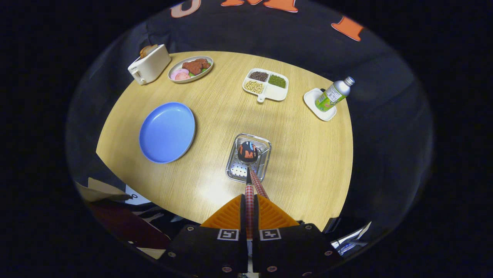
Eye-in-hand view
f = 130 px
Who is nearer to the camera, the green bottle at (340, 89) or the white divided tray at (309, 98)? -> green bottle
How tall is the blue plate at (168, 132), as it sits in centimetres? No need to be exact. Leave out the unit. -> 2
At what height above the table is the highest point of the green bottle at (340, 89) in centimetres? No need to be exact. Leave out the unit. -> 17
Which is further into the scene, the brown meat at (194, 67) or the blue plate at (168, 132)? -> brown meat
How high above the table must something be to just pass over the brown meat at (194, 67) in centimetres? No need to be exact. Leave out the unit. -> 3
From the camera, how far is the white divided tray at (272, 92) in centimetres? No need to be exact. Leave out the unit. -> 38
